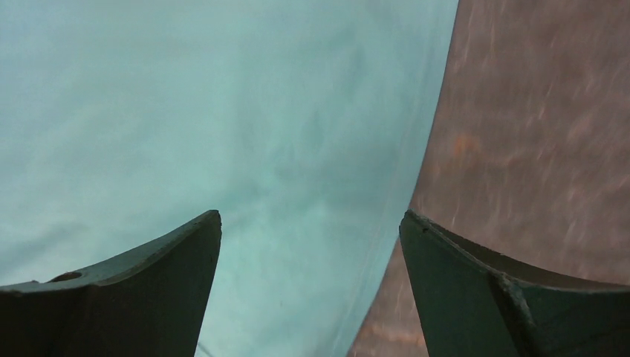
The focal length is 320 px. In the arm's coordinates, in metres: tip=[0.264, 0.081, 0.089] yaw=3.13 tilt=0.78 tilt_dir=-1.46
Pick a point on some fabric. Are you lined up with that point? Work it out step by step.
Fabric: pixel (244, 108)
Going straight down, the gripper lands at: (325, 188)
Offset right in the picture ≈ -0.062 m
Offset up in the picture ≈ 0.058 m
Picture right, in the arm's axes = (cos(yaw), sin(yaw)) = (cos(3.13), sin(3.13)) = (-1.000, 0.012)
Picture up, in the arm's axes = (-sin(yaw), cos(yaw)) = (-0.012, -1.000)
Move = offset right × picture right + offset up × picture up = -0.062 × (-1.000, 0.012) + 0.058 × (-0.012, -1.000) = (0.061, -0.059) m
New position = tip + move = (0.264, 0.081) + (0.061, -0.059) = (0.325, 0.022) m
Length of the move = √(0.061² + (-0.059)²) = 0.085 m
Lined up (within 0.02 m)? 0.085 ≥ 0.02, so no
